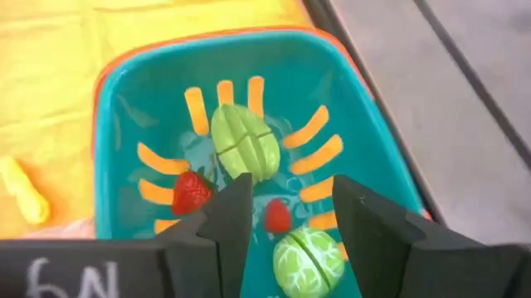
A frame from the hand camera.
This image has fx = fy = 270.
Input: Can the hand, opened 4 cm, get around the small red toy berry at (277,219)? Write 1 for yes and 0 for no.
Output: 1
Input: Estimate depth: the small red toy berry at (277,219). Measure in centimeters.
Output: 23.1
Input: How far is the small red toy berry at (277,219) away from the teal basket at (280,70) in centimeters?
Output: 12.3
